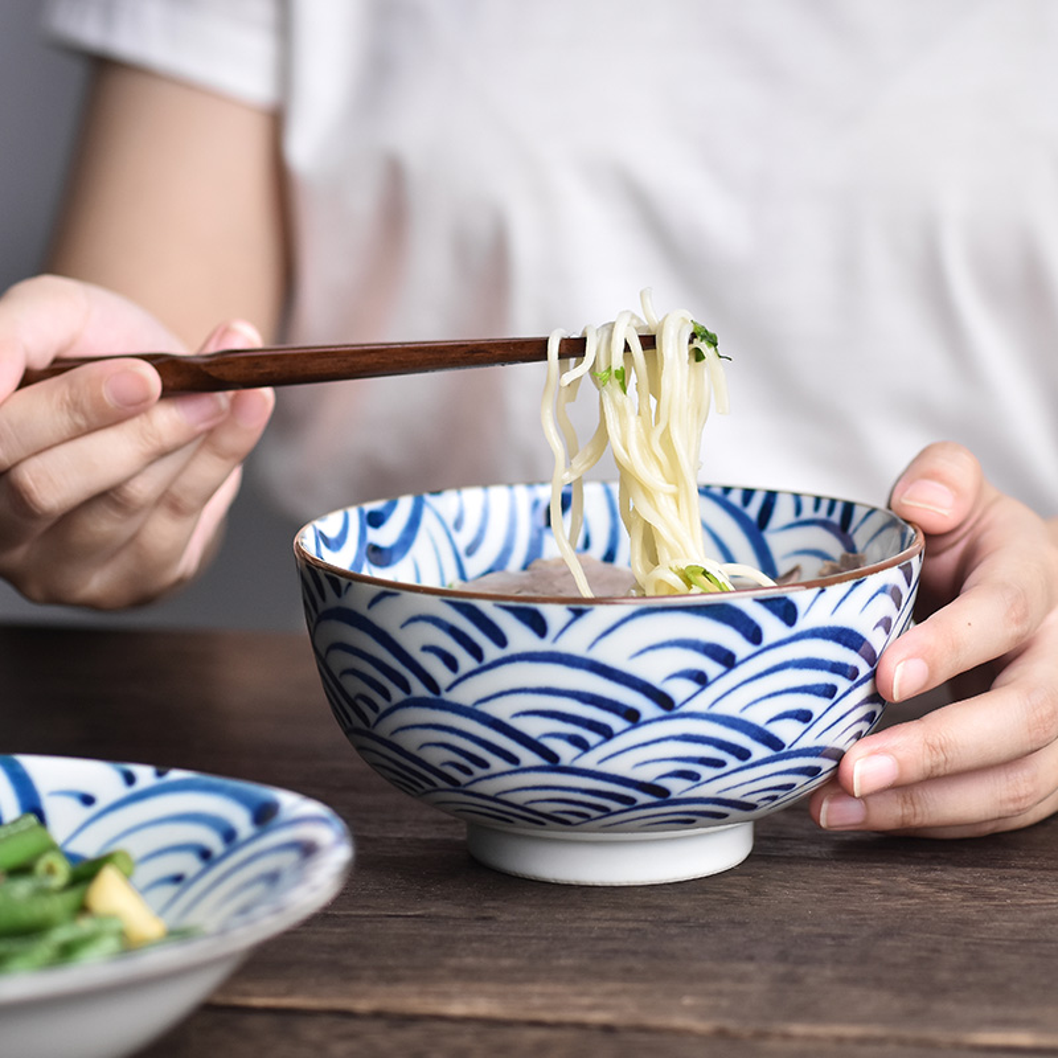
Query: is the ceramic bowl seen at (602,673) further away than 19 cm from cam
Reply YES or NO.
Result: YES
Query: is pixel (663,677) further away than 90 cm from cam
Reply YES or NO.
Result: NO
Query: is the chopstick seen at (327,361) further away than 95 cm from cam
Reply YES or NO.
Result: NO
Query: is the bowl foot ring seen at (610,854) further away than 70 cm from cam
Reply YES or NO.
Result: NO
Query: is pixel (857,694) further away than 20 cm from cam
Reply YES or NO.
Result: YES
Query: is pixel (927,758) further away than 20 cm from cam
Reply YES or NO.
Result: YES
